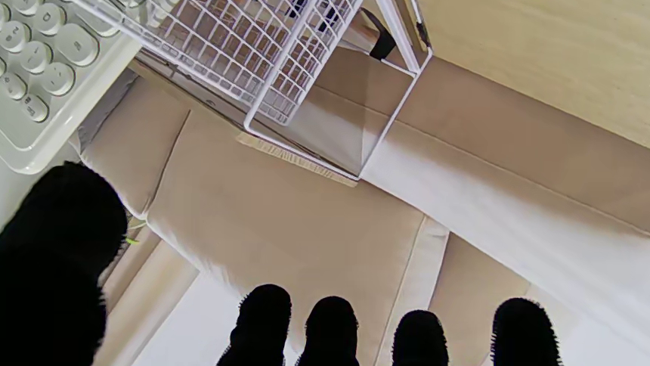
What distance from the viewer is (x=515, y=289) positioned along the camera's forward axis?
447 millimetres

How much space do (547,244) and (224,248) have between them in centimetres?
36.2

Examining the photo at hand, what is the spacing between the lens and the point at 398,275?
46.7 centimetres

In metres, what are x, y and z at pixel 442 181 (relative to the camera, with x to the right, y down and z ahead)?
(0.123, 0.000, 0.456)

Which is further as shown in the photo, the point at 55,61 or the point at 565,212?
the point at 565,212

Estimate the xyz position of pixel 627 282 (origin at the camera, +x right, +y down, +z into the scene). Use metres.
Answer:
(0.271, 0.091, 0.398)

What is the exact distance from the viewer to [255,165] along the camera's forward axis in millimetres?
540

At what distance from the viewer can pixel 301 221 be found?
1.666ft

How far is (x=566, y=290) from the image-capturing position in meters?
0.411

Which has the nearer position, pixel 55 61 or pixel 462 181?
pixel 55 61

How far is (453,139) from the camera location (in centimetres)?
45.7

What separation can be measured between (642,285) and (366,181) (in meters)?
0.273

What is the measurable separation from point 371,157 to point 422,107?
7.6cm

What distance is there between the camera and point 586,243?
413mm

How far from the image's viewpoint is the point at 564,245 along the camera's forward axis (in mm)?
417

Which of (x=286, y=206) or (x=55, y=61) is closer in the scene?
(x=55, y=61)

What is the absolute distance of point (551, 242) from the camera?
421 millimetres

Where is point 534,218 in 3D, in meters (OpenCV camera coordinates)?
(0.203, 0.036, 0.428)

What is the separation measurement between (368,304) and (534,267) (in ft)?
0.556

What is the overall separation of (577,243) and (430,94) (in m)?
0.205

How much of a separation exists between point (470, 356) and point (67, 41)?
0.447 m
